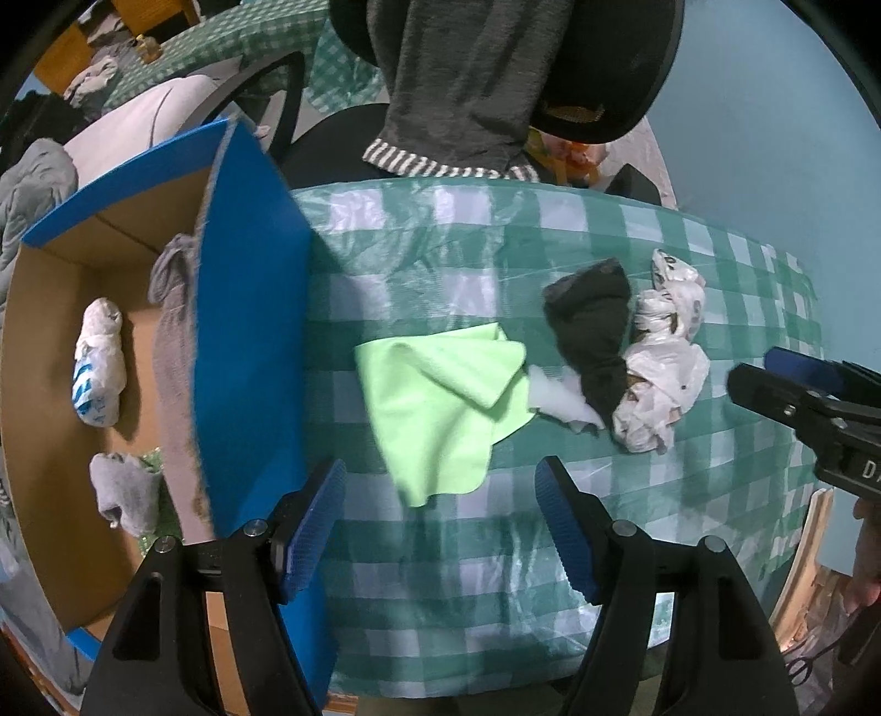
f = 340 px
depth relative to the camera, the cardboard box near (246, 254) vs the light green cloth near (441, 396): farther or closer? -> closer
Picture-wise, is the cardboard box near (246, 254) up or down from the light green cloth near (441, 396)? -> up
For grasp planning: is the width of the light green cloth near (441, 396) less than 0.046 meters? -> no
The light green cloth near (441, 396) doesn't move. Which way, right or left, does the cardboard box near (246, 254) need to travel in the image to reach it? -> right
